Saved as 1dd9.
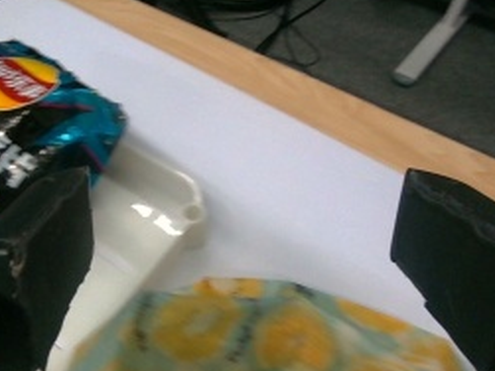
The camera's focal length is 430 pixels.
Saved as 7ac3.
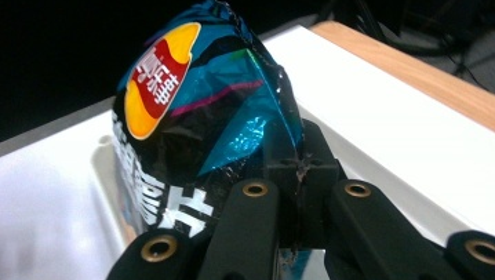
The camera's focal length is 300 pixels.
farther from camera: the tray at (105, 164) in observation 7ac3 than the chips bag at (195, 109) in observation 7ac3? yes
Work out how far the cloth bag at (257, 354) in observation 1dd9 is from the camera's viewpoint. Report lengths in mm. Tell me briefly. The depth is 239 millimetres.
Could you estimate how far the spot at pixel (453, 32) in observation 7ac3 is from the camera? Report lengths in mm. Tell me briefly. The camera is 1247 millimetres from the spot at pixel (453, 32) in observation 7ac3.
